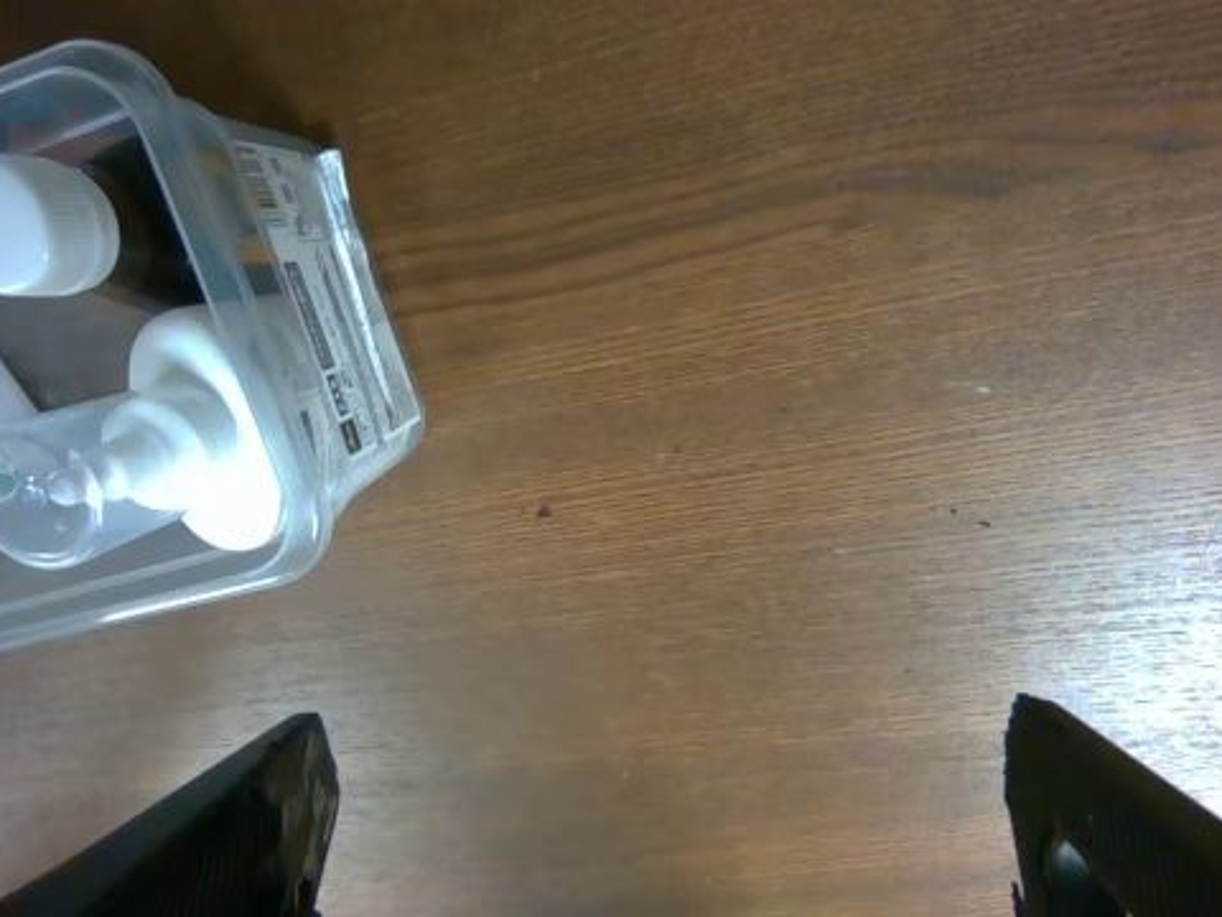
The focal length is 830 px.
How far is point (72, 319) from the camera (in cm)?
31.1
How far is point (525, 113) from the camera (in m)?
0.266
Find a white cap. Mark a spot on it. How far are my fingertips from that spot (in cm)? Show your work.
Where the fingertips would meet: pixel (634, 759), depth ≈ 9.5 cm
White cap: pixel (24, 220), depth ≈ 17.6 cm
Ahead = object depth − fingertip depth = 17.6 − 9.5 = 8.1 cm
Right of the fingertips ≈ -13.2 cm
Down from the fingertips ≈ -8.6 cm
Straight-line distance = √(ahead² + right² + down²) = √(8.1² + (-13.2)² + (-8.6)²) = 17.7 cm
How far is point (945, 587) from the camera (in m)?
0.285
